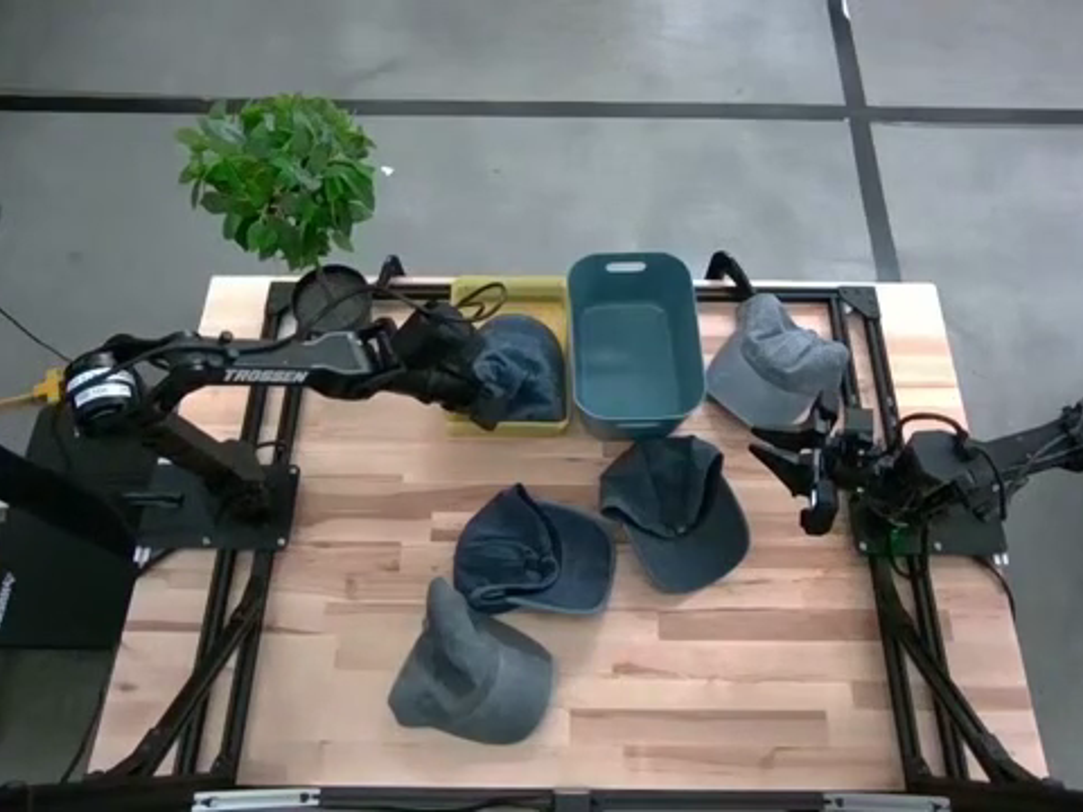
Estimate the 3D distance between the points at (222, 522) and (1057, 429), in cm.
106.0
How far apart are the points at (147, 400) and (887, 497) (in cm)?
80.1
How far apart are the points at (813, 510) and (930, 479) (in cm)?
12.8
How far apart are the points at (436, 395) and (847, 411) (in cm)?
49.8
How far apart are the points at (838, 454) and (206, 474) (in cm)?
75.5
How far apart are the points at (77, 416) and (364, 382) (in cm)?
27.6
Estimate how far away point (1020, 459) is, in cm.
86.0
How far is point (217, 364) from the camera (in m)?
0.71
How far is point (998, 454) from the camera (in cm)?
86.4
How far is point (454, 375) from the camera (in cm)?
92.9
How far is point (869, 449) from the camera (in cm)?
78.9
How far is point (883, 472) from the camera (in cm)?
83.9
